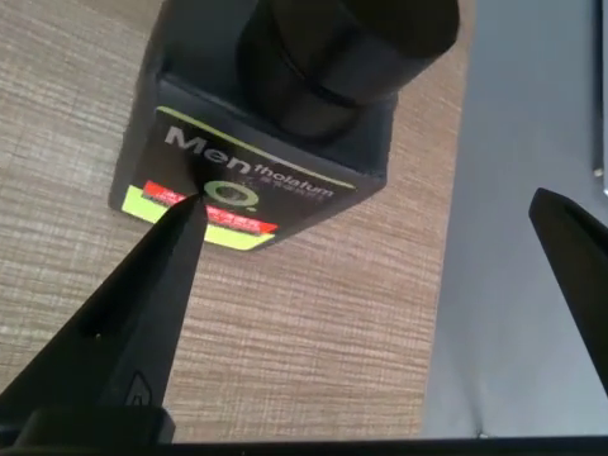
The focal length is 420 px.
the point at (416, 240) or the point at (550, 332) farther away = point at (550, 332)
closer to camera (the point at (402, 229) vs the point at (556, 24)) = point at (402, 229)
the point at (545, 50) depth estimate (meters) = 1.5
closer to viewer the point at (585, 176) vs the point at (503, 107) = point at (503, 107)
